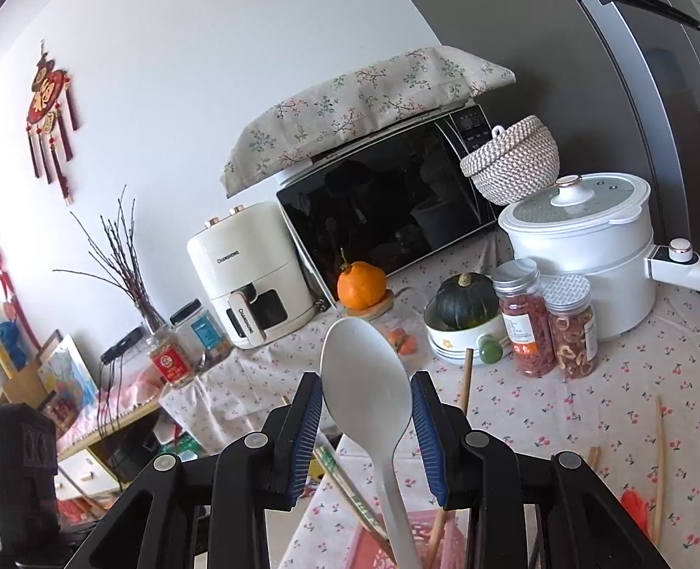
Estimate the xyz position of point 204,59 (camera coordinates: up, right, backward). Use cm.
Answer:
(69.4, -45.7, -70.6)

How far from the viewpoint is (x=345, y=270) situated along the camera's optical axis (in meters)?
0.484

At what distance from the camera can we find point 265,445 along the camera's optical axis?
74 millimetres

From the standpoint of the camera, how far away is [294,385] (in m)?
0.667

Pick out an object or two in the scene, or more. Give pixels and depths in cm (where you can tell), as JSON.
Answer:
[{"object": "holder", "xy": [387, 567], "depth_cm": 17.6}, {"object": "white plastic spoon", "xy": [367, 391]}, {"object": "red spoon", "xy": [639, 506]}]

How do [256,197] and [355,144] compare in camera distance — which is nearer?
[355,144]

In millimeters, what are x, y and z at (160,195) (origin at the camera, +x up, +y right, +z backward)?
(273, -571, -798)

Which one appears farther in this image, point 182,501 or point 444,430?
point 444,430

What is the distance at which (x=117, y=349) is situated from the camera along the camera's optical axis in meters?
0.873

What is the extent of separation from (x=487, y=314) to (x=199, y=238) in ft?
1.886

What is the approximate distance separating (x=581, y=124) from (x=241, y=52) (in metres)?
0.917

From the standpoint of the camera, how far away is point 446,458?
6.8 centimetres

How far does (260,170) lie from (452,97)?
0.373m

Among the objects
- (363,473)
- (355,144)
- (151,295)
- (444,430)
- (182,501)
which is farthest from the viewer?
(151,295)

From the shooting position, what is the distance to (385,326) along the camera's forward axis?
18.92 inches

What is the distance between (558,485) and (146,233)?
1.047 m

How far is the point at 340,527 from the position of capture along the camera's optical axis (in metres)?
0.280

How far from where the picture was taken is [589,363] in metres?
0.287
